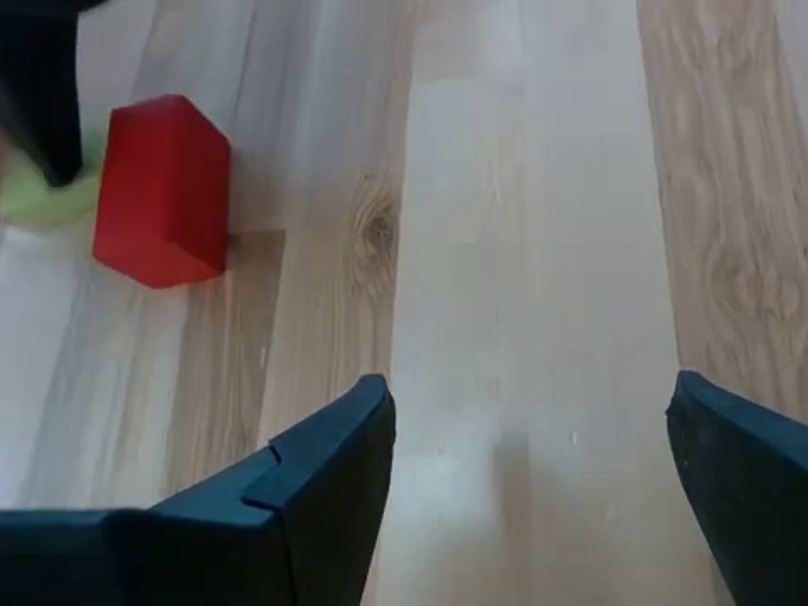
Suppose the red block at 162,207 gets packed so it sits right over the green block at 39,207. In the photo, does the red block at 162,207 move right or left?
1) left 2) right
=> 1
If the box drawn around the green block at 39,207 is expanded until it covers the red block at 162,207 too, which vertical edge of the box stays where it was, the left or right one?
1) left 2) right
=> 1
